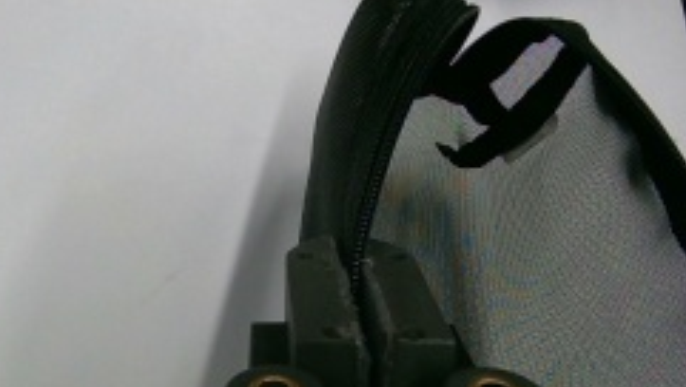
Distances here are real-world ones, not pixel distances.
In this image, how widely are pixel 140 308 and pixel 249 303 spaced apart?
35 mm

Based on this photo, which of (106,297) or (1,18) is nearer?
(106,297)

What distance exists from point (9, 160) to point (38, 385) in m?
0.087

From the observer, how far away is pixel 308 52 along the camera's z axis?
0.267 meters

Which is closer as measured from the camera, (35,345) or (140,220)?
(35,345)

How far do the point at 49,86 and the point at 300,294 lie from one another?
191mm

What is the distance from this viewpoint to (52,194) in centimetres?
20.9

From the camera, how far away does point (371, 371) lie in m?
0.084

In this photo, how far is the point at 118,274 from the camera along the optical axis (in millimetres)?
195

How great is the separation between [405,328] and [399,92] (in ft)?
0.218

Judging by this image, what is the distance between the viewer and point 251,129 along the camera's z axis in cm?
23.8

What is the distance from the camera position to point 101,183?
0.703 ft

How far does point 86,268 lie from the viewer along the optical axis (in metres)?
0.195

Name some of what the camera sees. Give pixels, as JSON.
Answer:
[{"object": "mesh", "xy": [542, 260]}]

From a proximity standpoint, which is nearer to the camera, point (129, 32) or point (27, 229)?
point (27, 229)

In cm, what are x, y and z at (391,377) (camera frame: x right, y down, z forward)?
(0.6, 2.4, 7.9)

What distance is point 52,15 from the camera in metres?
0.259

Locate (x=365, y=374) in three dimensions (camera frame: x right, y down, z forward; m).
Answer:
(0.003, 0.024, 0.082)
